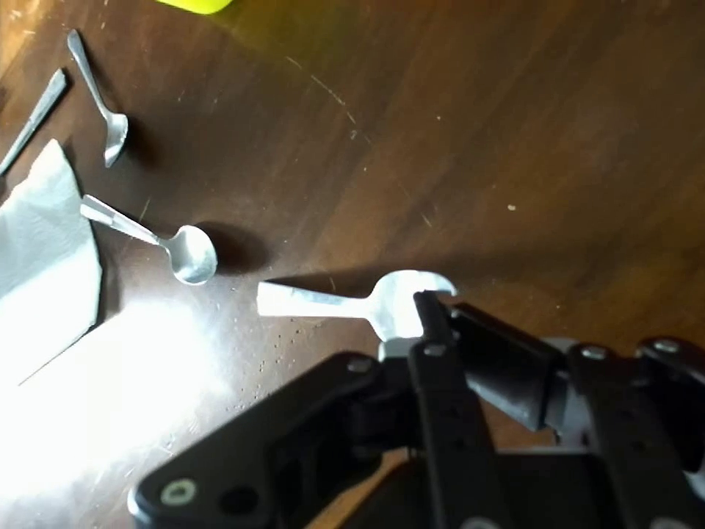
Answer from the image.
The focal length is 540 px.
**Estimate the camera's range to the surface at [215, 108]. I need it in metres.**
Somewhere near 0.328 metres.

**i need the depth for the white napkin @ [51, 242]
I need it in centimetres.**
42.4 centimetres.

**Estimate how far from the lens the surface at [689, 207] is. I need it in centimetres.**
The camera is 19.6 centimetres from the surface at [689, 207].

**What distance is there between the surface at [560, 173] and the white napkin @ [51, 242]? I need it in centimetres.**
About 38.2 centimetres, straight-line.

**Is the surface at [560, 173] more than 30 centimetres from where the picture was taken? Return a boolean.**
False

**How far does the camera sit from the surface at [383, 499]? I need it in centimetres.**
Its depth is about 8.6 centimetres.

